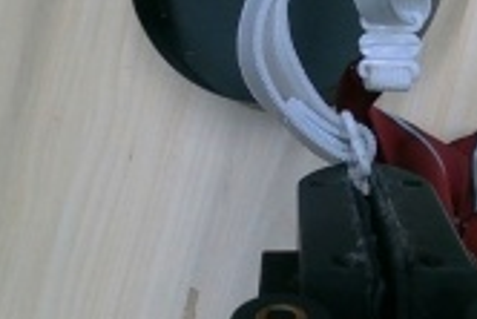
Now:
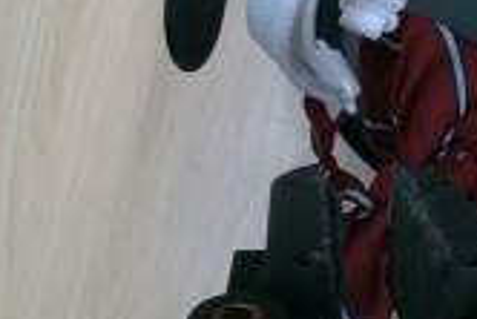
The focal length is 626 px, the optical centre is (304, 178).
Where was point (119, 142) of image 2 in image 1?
out of view
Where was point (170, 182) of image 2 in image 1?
[38, 138]
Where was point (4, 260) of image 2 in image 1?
out of view
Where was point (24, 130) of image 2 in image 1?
out of view
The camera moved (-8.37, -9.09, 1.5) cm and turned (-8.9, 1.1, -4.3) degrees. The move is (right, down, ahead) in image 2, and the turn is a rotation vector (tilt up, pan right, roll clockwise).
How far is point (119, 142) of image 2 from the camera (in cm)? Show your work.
Same point in image 1: out of view, so can't triangulate
Depth ~ 33.4 cm
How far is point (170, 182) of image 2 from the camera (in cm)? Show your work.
Same point in image 1: (38, 138)
Lens distortion: small
Without the rotation = (38, 138) rotated by (8.9, -1.1, 4.3) degrees = (24, 17)
Parallax in y = 17 - 182 = -165 px
Pixels from centre = 17 - 178 = -161 px
Depth = (focal length * move down - pixels from centre * move ahead) / parallax = (626 * (-9.09) - (-161) * 1.5) / (-165) = (-5690.34 - (-241.5)) / (-165) = -5448.84 / (-165) = 33.0 cm
